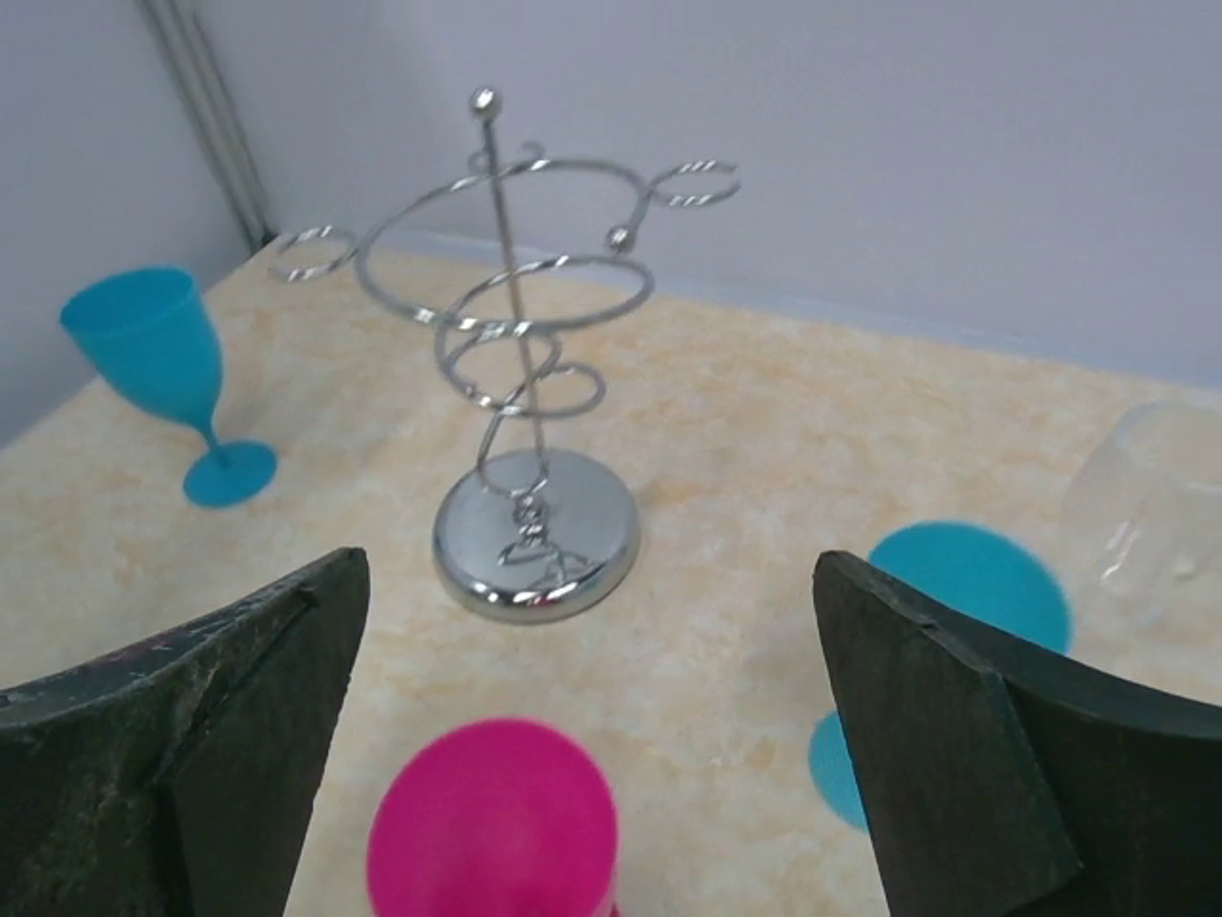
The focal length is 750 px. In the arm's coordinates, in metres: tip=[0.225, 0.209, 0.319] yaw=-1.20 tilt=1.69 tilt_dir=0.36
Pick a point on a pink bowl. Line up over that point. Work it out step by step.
Pink bowl: at (493, 826)
Spot straight below the gripper: (623, 833)
Gap right in the picture ≈ -0.055 m
Gap up in the picture ≈ 0.025 m
Picture right, in the arm's axes = (cos(yaw), sin(yaw)) = (cos(-1.20), sin(-1.20)) = (0.362, -0.932)
Picture up, in the arm's axes = (-sin(yaw), cos(yaw)) = (0.932, 0.362)
Move = gap right × picture right + gap up × picture up = -0.055 × (0.362, -0.932) + 0.025 × (0.932, 0.362) = (0.003, 0.060) m
Target = tip + move = (0.225, 0.209) + (0.003, 0.060) = (0.228, 0.269) m
Length of the move = √(0.003² + 0.060²) = 0.060 m
Already lined up (within 0.02 m)? 0.060 ≥ 0.02, so no
